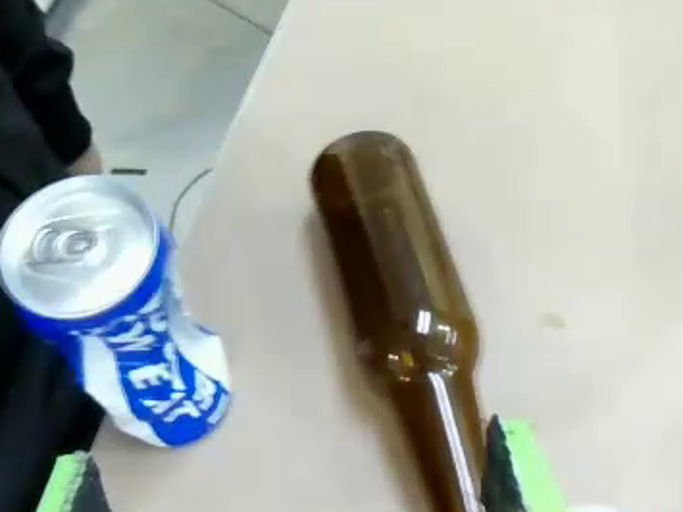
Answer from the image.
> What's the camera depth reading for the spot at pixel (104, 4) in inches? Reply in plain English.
The camera is 76.6 inches from the spot at pixel (104, 4).
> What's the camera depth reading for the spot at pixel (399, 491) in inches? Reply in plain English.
The camera is 11.0 inches from the spot at pixel (399, 491).
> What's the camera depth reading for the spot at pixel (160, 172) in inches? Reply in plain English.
The camera is 61.4 inches from the spot at pixel (160, 172).
